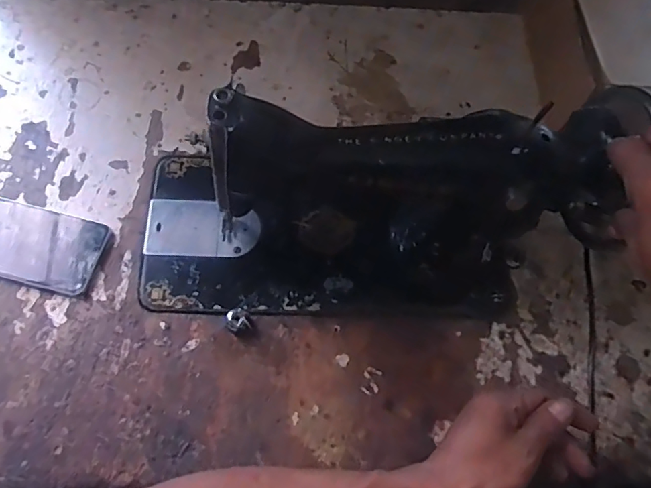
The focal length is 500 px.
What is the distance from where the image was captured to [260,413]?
45.4cm

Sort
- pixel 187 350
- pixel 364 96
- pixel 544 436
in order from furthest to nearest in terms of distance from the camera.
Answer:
pixel 364 96, pixel 187 350, pixel 544 436

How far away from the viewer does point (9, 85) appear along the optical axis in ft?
1.826

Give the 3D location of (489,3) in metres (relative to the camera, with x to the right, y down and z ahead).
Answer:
(0.267, -0.394, 0.816)

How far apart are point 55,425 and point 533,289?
0.472 m

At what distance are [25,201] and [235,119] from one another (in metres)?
0.294

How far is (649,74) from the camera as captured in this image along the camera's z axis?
0.535 meters

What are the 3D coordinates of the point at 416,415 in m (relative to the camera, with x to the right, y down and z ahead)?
(0.082, 0.156, 0.472)

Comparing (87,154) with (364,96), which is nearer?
(87,154)

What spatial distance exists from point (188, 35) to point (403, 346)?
0.456 meters

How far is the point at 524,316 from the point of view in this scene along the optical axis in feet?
1.708

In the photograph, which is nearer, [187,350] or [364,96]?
[187,350]

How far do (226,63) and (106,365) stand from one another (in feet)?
1.228

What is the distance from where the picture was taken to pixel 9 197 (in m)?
0.503

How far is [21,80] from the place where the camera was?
56.5cm

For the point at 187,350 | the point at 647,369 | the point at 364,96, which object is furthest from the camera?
the point at 364,96

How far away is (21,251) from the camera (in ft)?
1.568

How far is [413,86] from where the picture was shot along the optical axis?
0.624 meters

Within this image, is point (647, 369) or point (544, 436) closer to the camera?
point (544, 436)

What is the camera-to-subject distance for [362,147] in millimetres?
381

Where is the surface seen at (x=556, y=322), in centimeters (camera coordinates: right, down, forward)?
(23.3, 7.8, 52.6)

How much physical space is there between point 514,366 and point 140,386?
13.88 inches

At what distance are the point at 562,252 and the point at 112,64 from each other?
561mm
